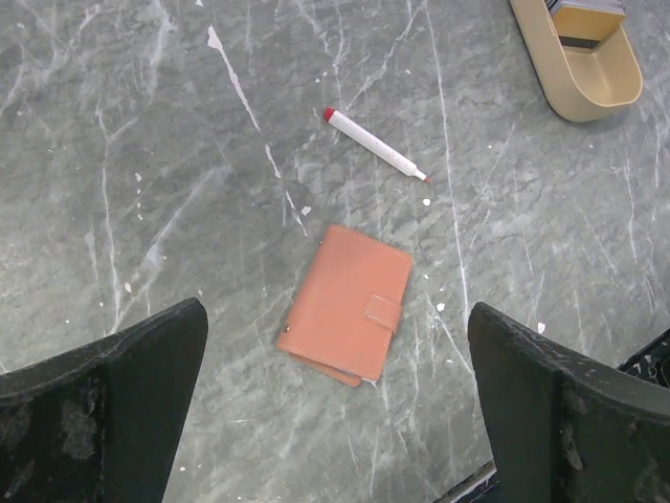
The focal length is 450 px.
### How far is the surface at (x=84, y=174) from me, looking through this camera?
33.2cm

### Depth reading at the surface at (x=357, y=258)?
35.4cm

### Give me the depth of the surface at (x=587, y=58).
50.1cm

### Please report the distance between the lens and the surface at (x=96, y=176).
33.4cm

